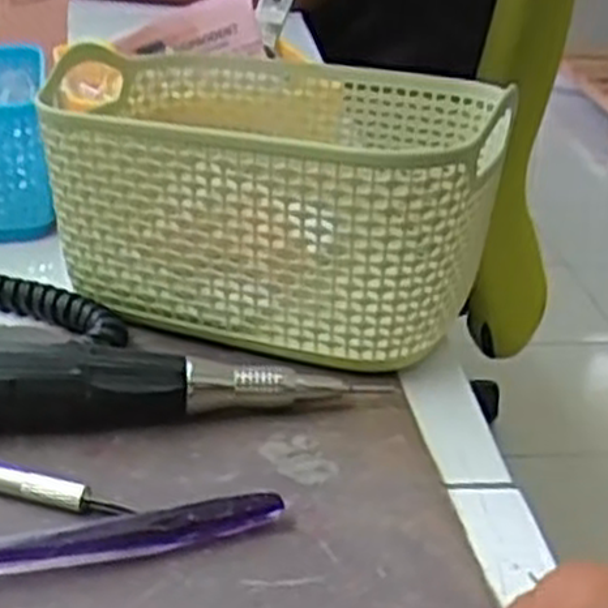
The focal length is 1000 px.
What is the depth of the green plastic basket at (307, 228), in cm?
38.8
